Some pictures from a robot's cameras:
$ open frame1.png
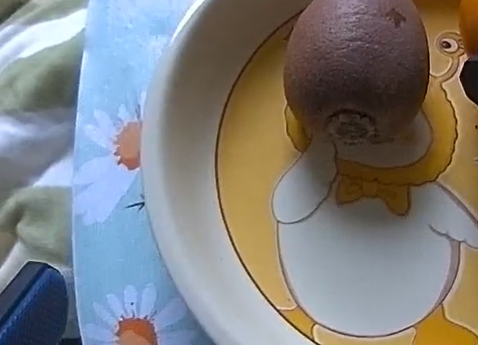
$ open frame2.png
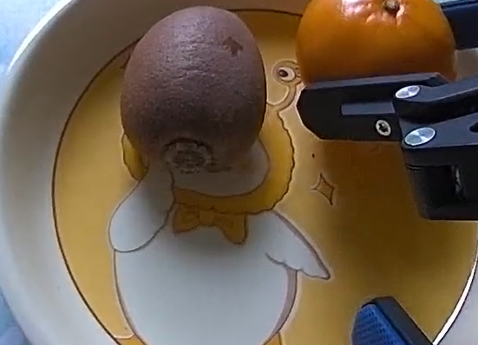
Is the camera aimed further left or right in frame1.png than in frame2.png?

left

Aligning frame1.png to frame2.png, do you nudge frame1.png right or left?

left

